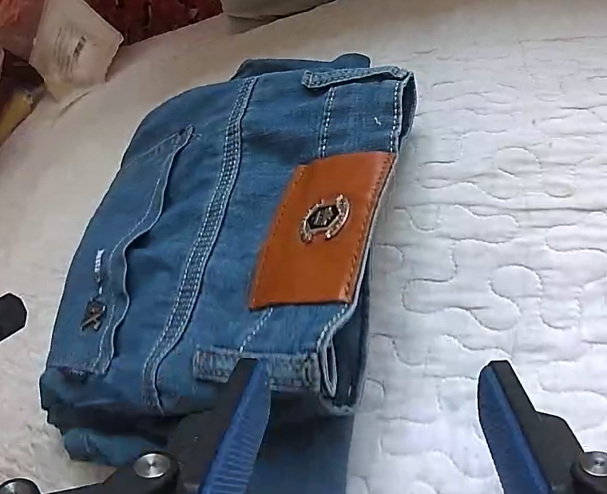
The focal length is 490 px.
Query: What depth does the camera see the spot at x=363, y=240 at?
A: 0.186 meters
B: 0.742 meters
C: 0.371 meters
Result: A
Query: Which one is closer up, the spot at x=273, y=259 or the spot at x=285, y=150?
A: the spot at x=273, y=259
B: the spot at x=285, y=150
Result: A
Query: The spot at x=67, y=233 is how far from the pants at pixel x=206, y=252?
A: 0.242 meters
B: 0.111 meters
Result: A
